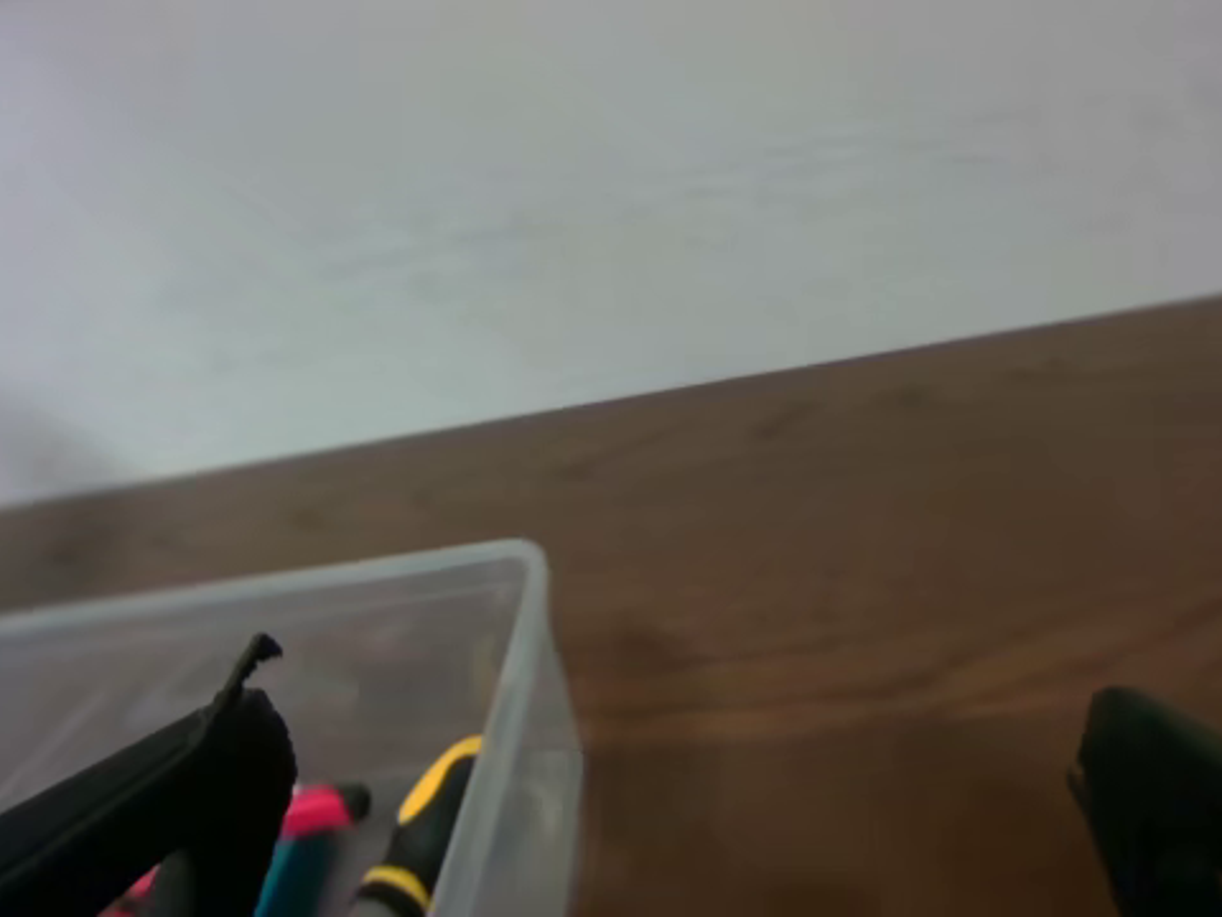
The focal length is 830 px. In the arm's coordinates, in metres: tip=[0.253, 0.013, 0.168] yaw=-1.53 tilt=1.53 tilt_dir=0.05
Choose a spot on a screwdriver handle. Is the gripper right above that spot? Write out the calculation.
Screwdriver handle: at (421, 829)
Where the gripper would land: below the image
Offset right in the image ≈ -0.121 m
Offset up in the image ≈ 0.121 m
Image right, in the arm's axes = (cos(yaw), sin(yaw)) = (cos(-1.53), sin(-1.53)) = (0.041, -0.999)
Image up, in the arm's axes = (-sin(yaw), cos(yaw)) = (0.999, 0.041)
Move = offset right × image right + offset up × image up = -0.121 × (0.041, -0.999) + 0.121 × (0.999, 0.041) = (0.116, 0.126) m
New position = tip + move = (0.253, 0.013) + (0.116, 0.126) = (0.369, 0.139) m
Length of the move = √(0.116² + 0.126²) = 0.171 m
Lined up (within 0.02 m)? 0.171 ≥ 0.02, so no
